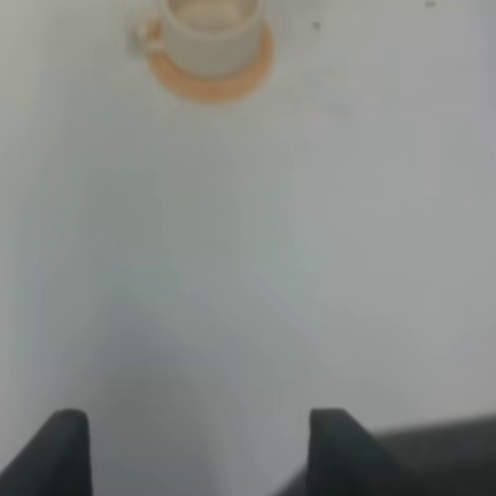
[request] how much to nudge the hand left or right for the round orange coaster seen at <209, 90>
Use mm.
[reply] Right: 9 mm.
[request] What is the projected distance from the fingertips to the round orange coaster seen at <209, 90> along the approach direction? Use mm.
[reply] Roughly 225 mm.
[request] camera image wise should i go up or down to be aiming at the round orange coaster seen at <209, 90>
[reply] Up.
